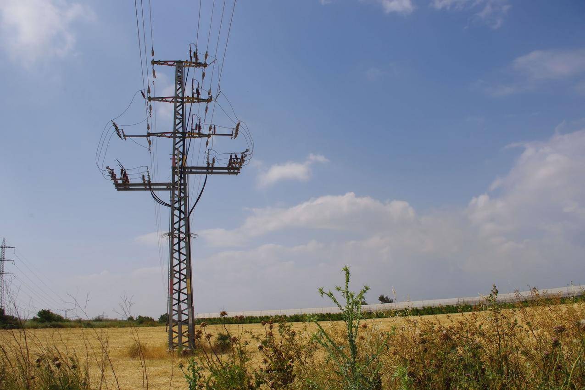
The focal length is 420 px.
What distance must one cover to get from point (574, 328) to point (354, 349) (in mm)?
2874

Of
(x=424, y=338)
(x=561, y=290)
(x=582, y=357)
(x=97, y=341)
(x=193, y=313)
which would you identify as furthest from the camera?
(x=97, y=341)

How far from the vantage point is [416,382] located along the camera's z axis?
4203 millimetres

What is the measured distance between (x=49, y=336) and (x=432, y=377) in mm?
22217

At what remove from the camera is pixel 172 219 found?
43.7 feet

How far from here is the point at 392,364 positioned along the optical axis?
16.5ft

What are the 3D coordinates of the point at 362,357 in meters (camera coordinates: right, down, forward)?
(0.89, 2.07, 5.39)

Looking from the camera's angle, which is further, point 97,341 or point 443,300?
point 443,300

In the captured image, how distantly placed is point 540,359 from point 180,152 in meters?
12.1

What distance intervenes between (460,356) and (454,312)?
2269cm

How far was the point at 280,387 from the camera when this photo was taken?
14.5 ft

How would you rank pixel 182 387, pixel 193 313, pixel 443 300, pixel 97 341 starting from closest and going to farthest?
pixel 182 387, pixel 193 313, pixel 97 341, pixel 443 300

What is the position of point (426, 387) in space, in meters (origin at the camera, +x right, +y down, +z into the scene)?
(1.30, 1.87, 4.10)

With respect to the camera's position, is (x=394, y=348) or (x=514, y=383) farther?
(x=394, y=348)

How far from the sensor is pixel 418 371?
424 centimetres

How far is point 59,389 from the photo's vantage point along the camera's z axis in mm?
5152

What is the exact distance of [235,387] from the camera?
4113 mm

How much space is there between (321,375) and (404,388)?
80.3 inches

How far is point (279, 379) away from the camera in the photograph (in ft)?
14.4

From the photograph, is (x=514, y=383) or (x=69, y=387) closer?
(x=514, y=383)

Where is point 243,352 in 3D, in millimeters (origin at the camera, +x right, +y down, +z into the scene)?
(-553, 1793, 4797)

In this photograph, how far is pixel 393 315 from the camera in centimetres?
596

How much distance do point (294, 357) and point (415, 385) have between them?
1.34 meters
